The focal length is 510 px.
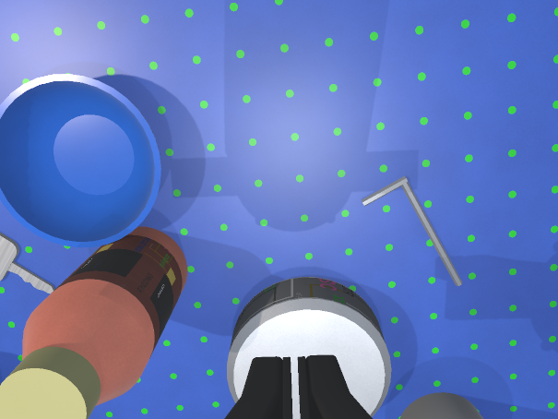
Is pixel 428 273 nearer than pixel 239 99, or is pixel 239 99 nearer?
pixel 239 99

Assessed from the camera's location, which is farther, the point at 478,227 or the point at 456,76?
the point at 478,227

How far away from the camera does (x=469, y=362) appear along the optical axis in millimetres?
293

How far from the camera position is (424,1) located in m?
0.241

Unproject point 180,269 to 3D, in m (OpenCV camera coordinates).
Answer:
(-0.052, 0.032, 0.265)

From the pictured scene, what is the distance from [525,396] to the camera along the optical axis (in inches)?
11.73

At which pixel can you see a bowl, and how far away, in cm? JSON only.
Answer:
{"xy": [73, 161], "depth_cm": 26.2}

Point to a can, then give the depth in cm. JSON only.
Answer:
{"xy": [313, 330], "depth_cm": 25.1}

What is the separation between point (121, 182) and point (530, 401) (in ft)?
0.872

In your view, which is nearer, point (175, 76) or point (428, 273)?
point (175, 76)

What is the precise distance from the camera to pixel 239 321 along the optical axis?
27.2 cm

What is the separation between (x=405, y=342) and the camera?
290 mm

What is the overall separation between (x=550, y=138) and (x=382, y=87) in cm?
9.0

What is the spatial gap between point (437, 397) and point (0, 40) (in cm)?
30.3

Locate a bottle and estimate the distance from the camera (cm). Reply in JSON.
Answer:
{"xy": [94, 332], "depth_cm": 18.4}

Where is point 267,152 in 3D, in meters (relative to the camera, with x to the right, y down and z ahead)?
(-0.006, -0.029, 0.262)

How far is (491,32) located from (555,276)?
13.5 cm

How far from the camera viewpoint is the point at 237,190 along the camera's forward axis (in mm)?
268

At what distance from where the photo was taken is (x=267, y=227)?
0.897 feet

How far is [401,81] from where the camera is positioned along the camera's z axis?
0.251 metres

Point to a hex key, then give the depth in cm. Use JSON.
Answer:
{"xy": [422, 220], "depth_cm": 26.7}
